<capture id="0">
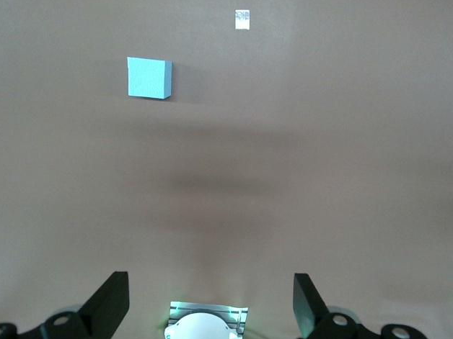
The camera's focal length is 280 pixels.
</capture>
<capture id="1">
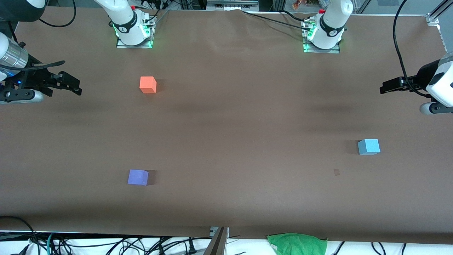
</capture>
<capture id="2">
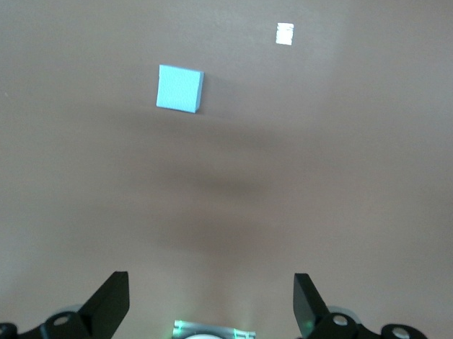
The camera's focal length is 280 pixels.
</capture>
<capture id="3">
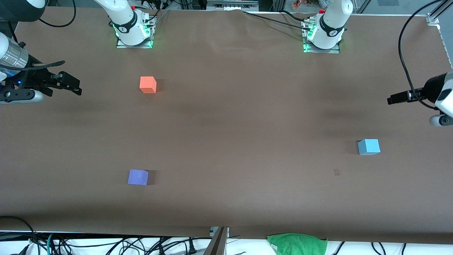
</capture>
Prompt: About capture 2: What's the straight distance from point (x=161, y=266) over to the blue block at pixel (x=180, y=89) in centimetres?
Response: 39.0

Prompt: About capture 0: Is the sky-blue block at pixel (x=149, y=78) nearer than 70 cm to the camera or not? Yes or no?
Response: Yes

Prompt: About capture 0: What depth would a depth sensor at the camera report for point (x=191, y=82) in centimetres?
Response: 51.8

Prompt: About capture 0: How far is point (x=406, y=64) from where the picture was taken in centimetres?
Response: 50.4

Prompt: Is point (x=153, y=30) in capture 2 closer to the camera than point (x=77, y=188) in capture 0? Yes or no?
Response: Yes

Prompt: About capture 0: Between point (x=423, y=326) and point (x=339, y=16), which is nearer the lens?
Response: point (x=339, y=16)

